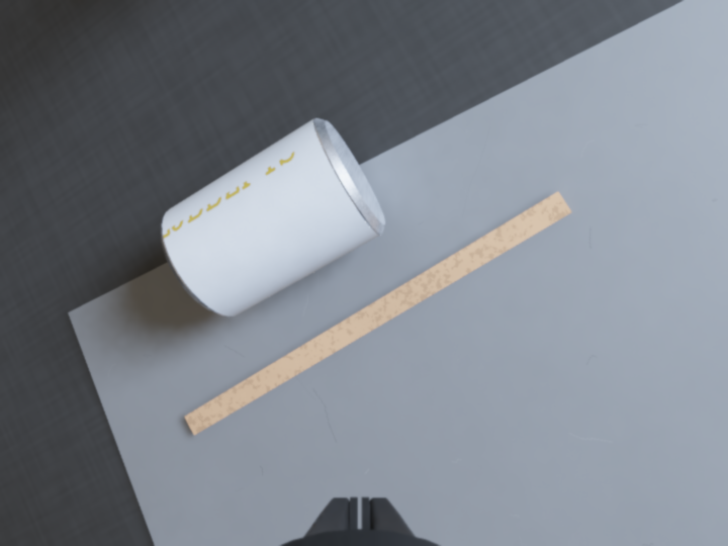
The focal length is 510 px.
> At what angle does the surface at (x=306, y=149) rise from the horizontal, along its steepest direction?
22°
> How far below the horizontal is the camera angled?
77°
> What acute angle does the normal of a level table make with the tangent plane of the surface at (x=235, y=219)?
89°
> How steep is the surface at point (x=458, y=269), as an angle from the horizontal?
0°
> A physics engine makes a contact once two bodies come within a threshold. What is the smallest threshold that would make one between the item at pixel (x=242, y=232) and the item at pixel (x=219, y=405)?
37 mm
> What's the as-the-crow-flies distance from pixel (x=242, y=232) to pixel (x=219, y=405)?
140 mm
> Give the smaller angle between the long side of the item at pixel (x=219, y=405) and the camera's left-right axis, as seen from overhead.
31°
